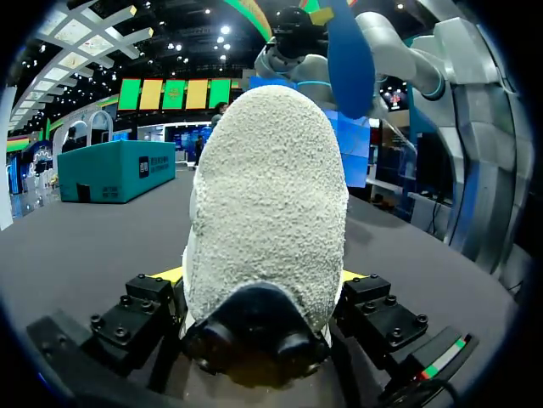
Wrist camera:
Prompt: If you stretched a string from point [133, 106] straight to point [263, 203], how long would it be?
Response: That's roughly 635.5 cm.

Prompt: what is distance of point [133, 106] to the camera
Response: 390.0 cm.

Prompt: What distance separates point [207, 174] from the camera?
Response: 6.7 cm.

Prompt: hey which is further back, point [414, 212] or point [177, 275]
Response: Point [414, 212] is deeper.

